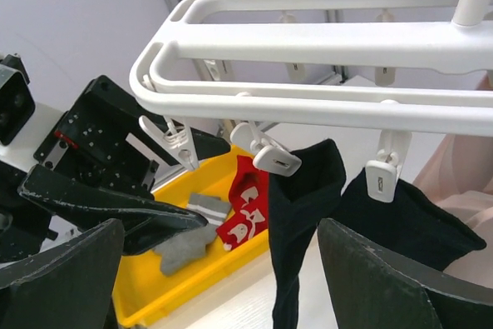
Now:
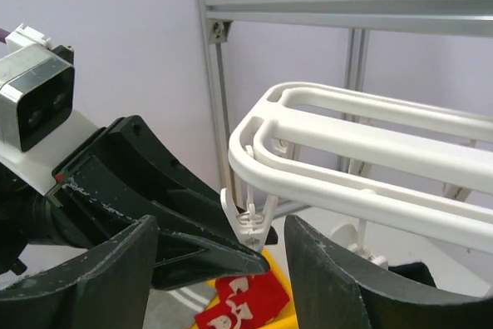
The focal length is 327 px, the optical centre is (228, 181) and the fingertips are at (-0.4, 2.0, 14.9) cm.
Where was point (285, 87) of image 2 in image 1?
out of view
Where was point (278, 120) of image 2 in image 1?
[177, 40]
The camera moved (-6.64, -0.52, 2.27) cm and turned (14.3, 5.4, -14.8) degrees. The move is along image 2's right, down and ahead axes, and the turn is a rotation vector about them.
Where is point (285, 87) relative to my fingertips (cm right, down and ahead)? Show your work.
Same point in image 1: out of view, so can't triangulate
Estimated depth ≈ 23.8 cm
Right of the camera = (x − centre x) × depth / focal length = (285 − 228) × 23.8 / 327 = 4.1 cm
Down from the camera = (y − centre y) × depth / focal length = (87 − 181) × 23.8 / 327 = -6.8 cm
Offset = (right, down, depth) − fingertips = (4.1, -6.8, 23.8) − (-0.4, 2.0, 14.9) = (4.5, -8.8, 8.9) cm
Is that point where the fingertips would close? no
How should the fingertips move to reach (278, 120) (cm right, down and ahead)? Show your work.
Same point in image 1: (177, 40)
Lens distortion: small
Corrected for the turn = (177, 40) rotated by (-14.3, -5.4, 14.8) degrees = (176, 116)
Parallax in x = 176 − 278 = -102 px
Pixels from centre = 176 − 228 = -52 px
Depth = (focal length × move right − pixels from centre × move ahead) / parallax = (327 × (-6.64) − (-52) × 2.27) / (-102) = (-2171.28 − (-118.04)) / (-102) = -2053.24 / (-102) = 20.1 cm
Right of the camera = (x − centre x) × depth / focal length = (278 − 228) × 20.1 / 327 = 3.1 cm
Down from the camera = (y − centre y) × depth / focal length = (120 − 181) × 20.1 / 327 = -3.7 cm
Offset = (right, down, depth) − fingertips = (3.1, -3.7, 20.1) − (-0.4, 2.0, 14.9) = (3.5, -5.7, 5.2) cm
Is that point where the fingertips would close? no
